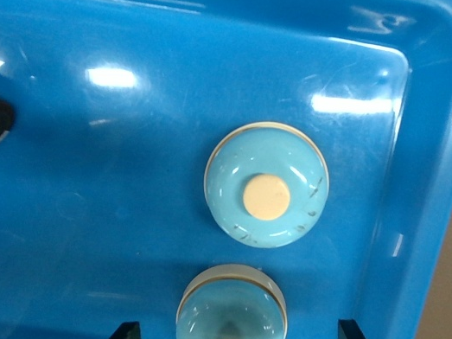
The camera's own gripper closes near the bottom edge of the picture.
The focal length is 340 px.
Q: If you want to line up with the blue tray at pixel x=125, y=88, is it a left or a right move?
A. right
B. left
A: B
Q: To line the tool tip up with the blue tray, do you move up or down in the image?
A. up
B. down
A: A
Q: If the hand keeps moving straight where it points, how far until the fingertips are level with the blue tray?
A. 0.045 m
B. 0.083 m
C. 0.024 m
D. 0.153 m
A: C
